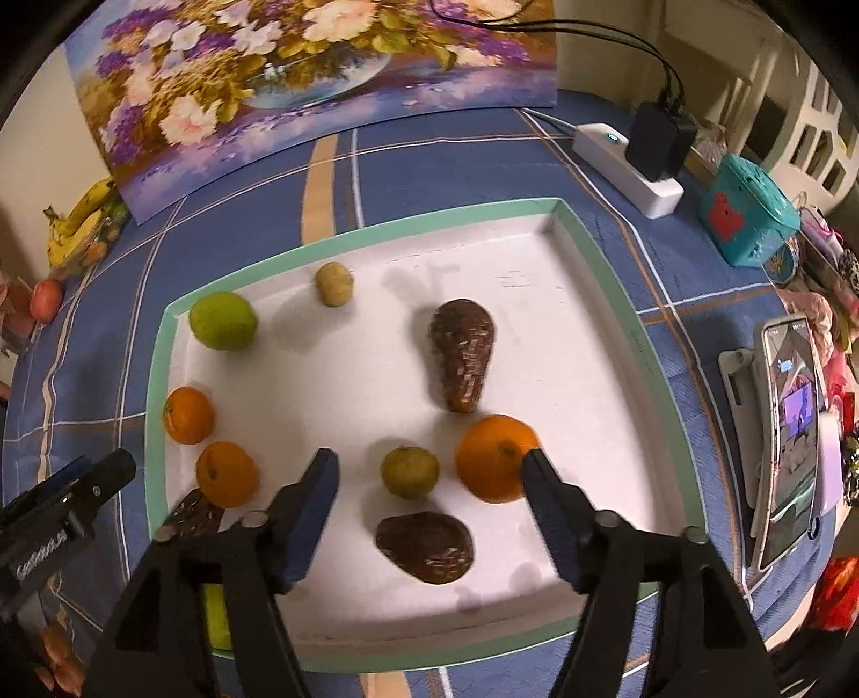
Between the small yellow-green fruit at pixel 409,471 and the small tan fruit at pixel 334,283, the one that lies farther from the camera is the small tan fruit.
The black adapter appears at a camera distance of 19.0 centimetres.
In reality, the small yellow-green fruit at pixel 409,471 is 2.7 centimetres wide.
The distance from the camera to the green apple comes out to 16.9 centimetres.
